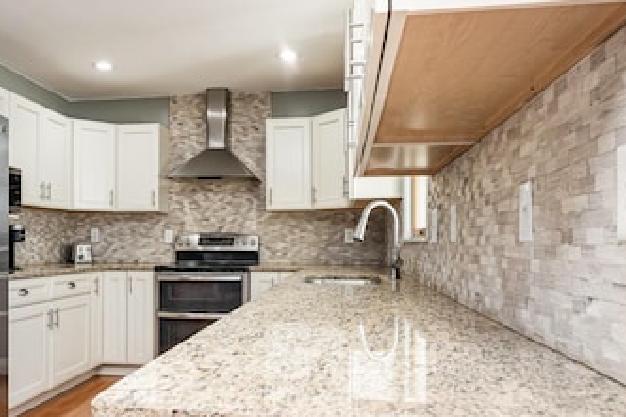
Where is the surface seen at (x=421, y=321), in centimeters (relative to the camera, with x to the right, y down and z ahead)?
(25, 27, 139)

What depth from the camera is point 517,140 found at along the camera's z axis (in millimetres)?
1283

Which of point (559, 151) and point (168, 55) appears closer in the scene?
point (559, 151)

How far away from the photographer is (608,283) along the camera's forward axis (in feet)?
2.70

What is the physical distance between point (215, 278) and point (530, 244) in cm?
349

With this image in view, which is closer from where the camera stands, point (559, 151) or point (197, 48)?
point (559, 151)

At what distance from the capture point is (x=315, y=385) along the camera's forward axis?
73 cm

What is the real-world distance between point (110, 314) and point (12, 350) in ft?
4.29

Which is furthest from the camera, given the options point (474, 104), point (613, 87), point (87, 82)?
point (87, 82)

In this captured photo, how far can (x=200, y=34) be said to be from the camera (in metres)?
3.62

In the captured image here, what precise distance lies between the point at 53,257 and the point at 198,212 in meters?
1.32

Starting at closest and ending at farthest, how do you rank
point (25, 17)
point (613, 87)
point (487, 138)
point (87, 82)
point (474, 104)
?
point (613, 87) < point (474, 104) < point (487, 138) < point (25, 17) < point (87, 82)

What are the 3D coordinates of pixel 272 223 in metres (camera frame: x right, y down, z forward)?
(-0.38, 0.14, 5.09)

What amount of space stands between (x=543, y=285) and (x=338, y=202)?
3521mm

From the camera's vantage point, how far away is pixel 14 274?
133 inches

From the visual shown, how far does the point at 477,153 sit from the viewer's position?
167 centimetres

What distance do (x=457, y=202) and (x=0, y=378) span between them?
2356 millimetres

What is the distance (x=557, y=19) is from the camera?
79 cm

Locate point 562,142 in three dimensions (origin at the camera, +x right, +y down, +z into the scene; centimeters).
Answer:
(41, -11, 101)

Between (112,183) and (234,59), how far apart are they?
1575mm

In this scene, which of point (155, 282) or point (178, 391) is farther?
point (155, 282)

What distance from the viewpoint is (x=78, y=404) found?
369 cm

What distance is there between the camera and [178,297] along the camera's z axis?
4451 mm
